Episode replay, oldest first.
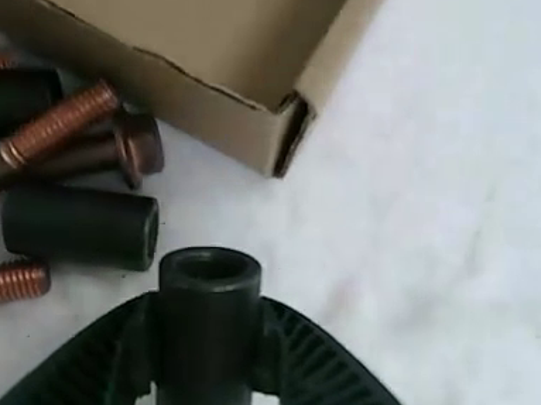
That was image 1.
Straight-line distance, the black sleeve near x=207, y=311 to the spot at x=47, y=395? 3.1 cm
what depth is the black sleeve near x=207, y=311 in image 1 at 11.6 cm
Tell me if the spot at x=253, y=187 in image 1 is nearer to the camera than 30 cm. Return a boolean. true
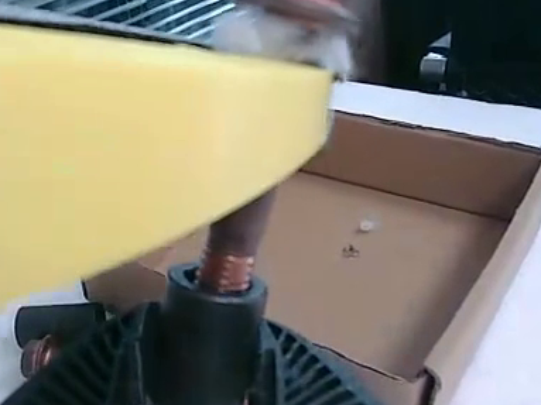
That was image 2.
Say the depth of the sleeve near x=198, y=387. 12.2 cm
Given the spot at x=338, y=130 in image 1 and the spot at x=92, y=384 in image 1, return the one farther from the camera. the spot at x=338, y=130 in image 1
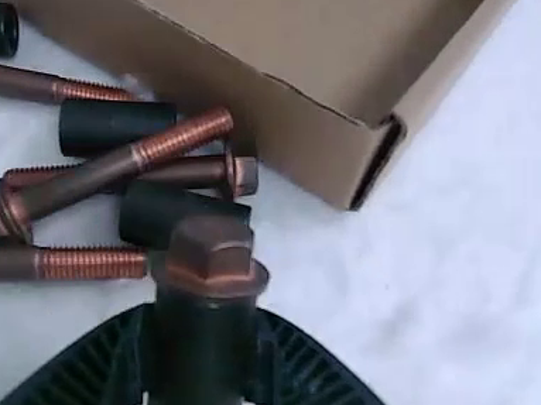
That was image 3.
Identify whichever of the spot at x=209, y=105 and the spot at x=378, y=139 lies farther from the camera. the spot at x=209, y=105
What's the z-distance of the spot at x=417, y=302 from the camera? 19.1 cm
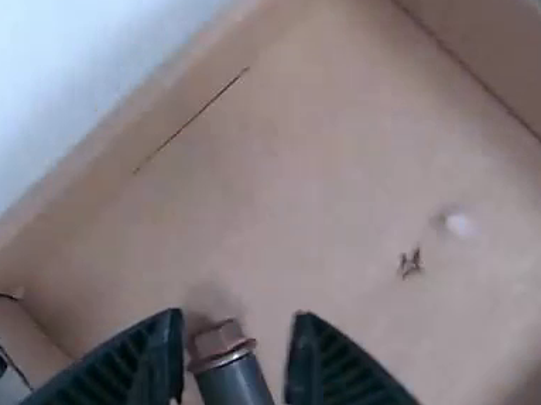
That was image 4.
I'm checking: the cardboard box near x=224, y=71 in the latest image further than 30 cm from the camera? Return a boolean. false
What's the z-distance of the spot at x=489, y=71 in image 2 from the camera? 75.3 cm
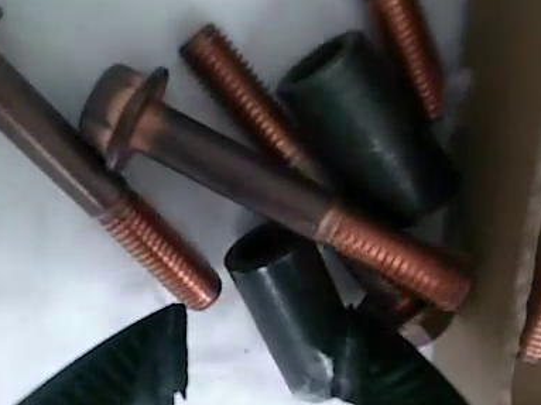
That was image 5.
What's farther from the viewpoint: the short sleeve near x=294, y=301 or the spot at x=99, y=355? the short sleeve near x=294, y=301
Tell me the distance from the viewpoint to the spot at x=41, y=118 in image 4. 19.7 cm
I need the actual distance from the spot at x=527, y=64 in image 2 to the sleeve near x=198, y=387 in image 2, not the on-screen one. 69.6 cm
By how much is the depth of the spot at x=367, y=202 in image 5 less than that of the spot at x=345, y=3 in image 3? 12.8 cm
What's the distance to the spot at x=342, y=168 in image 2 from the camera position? 36.7 cm
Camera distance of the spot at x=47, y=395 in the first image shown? 9.9 cm
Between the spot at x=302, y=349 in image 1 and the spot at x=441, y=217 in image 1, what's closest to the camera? the spot at x=302, y=349 in image 1
